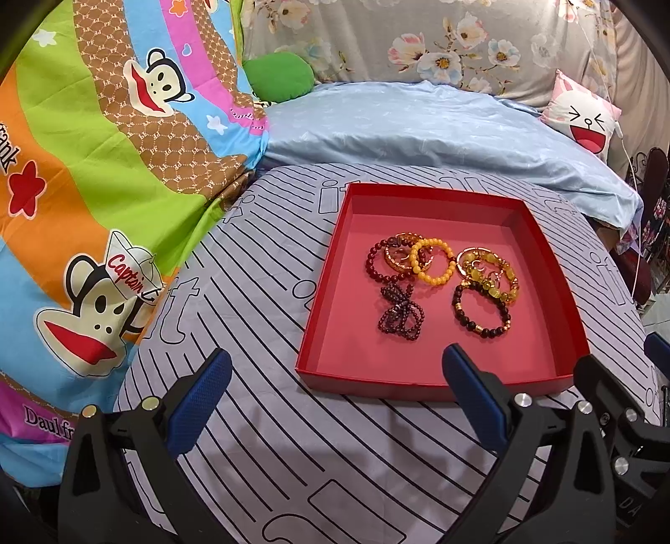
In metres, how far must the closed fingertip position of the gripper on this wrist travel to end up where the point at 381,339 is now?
0.104

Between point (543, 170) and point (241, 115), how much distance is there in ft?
2.588

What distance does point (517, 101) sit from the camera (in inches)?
32.19

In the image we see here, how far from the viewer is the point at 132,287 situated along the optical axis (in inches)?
11.32

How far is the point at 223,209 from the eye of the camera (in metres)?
0.438

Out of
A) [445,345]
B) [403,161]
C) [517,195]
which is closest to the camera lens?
[445,345]

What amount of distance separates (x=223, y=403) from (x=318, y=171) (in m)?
0.412

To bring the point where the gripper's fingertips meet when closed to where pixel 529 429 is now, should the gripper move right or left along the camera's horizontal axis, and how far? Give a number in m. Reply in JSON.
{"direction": "right", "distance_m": 0.057}

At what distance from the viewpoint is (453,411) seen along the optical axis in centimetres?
17.0

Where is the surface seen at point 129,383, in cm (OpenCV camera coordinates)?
(-22.7, 12.4, 19.8)

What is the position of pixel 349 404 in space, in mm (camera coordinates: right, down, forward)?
(12, 106, 187)

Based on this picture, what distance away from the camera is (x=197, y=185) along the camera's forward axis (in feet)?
1.307

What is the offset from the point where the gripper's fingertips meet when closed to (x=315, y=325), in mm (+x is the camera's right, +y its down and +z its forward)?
(-15, 8, 73)

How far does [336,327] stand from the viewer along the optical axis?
9.23 inches

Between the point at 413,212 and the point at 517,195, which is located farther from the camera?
the point at 517,195

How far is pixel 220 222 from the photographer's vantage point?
0.382m

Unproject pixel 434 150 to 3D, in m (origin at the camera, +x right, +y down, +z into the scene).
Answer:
(0.215, -0.260, 0.478)

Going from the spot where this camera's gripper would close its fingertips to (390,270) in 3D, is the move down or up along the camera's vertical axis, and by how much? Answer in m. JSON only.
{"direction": "up", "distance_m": 0.037}

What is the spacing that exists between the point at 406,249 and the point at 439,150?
33.1 centimetres

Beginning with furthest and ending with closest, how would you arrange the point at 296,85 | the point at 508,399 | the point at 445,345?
1. the point at 296,85
2. the point at 445,345
3. the point at 508,399

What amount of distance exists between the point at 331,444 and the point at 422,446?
7.0 centimetres

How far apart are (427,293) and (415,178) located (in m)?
0.255

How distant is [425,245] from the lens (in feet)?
0.905

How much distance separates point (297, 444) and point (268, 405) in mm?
43

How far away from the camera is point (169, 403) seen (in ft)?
0.217

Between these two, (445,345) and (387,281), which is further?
(387,281)

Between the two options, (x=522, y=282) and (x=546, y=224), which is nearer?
(x=522, y=282)
